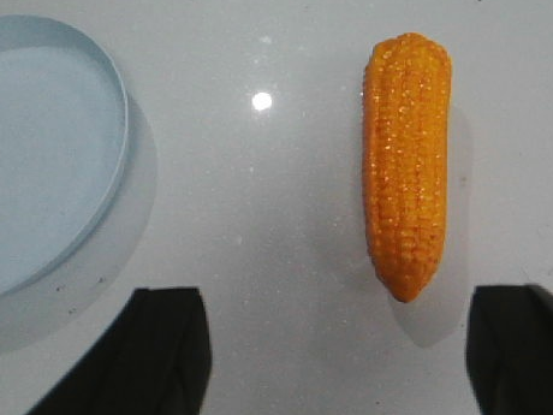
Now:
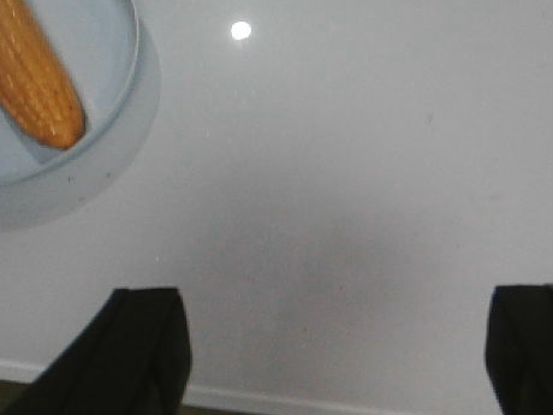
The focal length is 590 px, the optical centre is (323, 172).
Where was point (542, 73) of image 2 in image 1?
out of view
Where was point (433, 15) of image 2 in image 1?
[457, 63]
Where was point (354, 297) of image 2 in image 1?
[397, 412]
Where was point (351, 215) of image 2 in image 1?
[385, 307]
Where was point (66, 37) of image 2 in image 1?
[54, 128]
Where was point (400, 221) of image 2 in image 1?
[445, 310]
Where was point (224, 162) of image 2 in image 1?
[231, 254]
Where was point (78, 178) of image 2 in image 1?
[68, 287]
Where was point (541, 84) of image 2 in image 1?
out of view
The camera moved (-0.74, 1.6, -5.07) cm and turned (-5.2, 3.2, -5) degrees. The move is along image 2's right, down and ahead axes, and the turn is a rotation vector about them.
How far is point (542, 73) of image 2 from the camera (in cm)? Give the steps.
Same point in image 1: out of view, so can't triangulate
Depth by eye: about 37.2 cm
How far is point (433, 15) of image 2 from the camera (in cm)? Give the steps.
Same point in image 1: (457, 63)
Lens distortion: small
With the camera's turn undone = (457, 63) rotated by (5.2, -3.2, 5) degrees = (436, 19)
Disparity in y = 19 - 15 = 4 px, too small to triangulate
Depth by eye: about 38.9 cm
